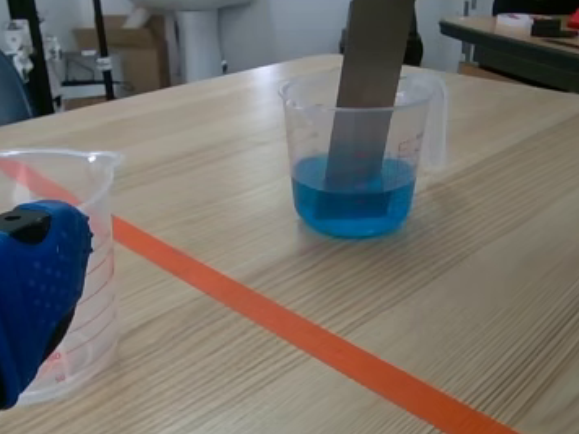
Prompt: Taking the spot at pixel (208, 343) as the closer one, how much farther is the spot at pixel (5, 10)? (in cm) Answer in JSON.
Response: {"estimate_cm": 193}

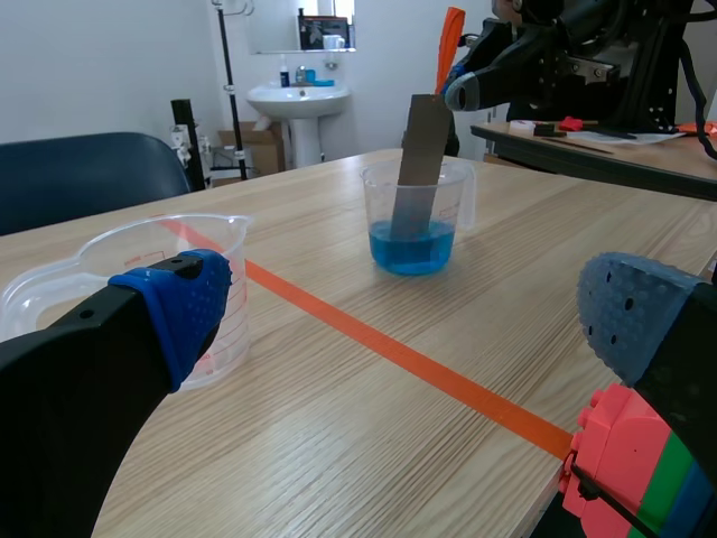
Prompt: Taking the spot at pixel (344, 216) as the closer one, how much farther is the spot at pixel (160, 89)? (in cm) Answer in JSON.
Response: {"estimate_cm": 159}

